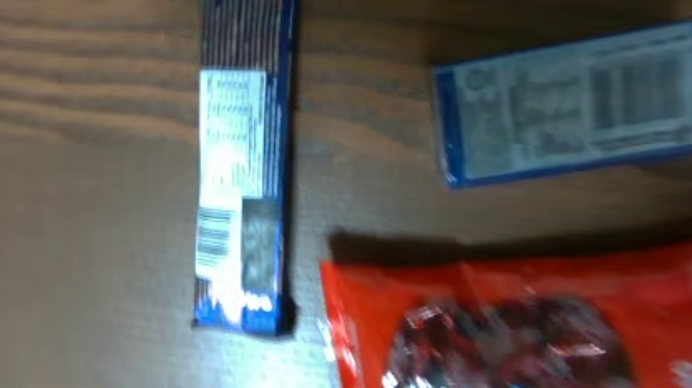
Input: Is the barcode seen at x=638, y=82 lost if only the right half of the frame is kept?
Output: no
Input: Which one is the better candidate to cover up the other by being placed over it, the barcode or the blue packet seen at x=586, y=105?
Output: the blue packet
